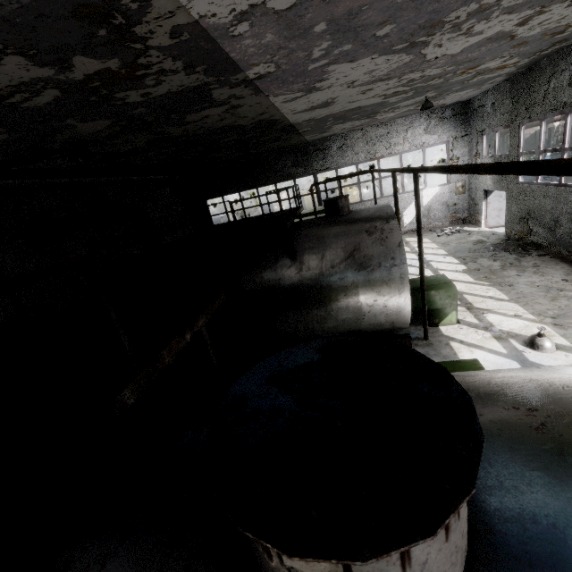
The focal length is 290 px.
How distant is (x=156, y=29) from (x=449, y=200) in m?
18.8

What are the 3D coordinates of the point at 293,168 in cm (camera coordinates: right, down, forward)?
(50, -767, 1867)

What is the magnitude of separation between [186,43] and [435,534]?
5350mm

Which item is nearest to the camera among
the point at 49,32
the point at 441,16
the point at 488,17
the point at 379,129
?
the point at 49,32

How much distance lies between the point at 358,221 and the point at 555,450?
6.72m

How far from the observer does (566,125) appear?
9641 mm

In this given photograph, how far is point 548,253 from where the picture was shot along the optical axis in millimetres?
11375

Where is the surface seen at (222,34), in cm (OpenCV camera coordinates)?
(-87, -344, 391)

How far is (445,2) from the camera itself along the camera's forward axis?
4.47 meters

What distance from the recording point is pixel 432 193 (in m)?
17.9

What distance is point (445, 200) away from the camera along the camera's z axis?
58.9 ft

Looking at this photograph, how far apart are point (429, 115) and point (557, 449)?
20.0 metres

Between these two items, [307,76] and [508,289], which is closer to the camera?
[307,76]

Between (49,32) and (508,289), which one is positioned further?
(508,289)

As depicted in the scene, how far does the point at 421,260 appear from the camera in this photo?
7172 millimetres

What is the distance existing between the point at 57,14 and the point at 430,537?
4.73 meters

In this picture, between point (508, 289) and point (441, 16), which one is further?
point (508, 289)

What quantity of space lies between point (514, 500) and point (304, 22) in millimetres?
5512

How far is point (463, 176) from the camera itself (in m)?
17.3

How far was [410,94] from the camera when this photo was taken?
10.8m

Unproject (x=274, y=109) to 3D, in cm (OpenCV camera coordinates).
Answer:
(-33, -518, 839)

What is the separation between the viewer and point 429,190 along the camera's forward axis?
17891 millimetres

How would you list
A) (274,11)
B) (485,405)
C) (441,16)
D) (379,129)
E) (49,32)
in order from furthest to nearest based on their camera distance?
(379,129) > (441,16) > (274,11) > (49,32) > (485,405)
